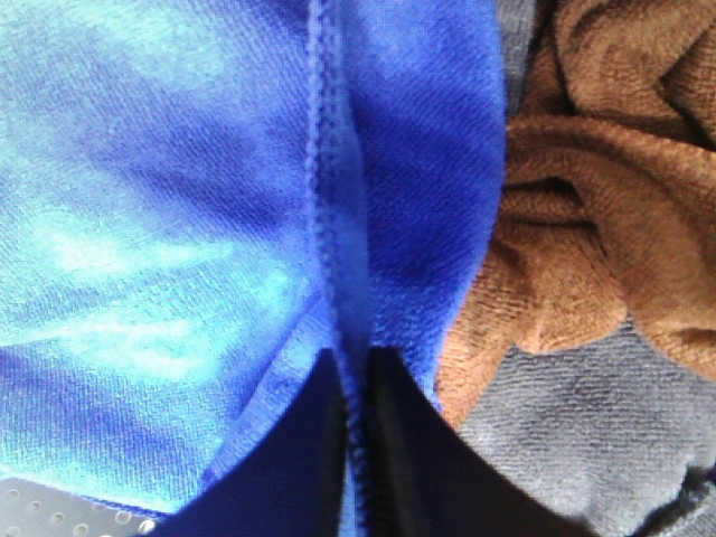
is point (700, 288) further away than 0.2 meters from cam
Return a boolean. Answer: False
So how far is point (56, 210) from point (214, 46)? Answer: 0.061 meters
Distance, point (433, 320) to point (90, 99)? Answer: 0.093 meters
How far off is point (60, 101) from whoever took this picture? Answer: 0.129 meters
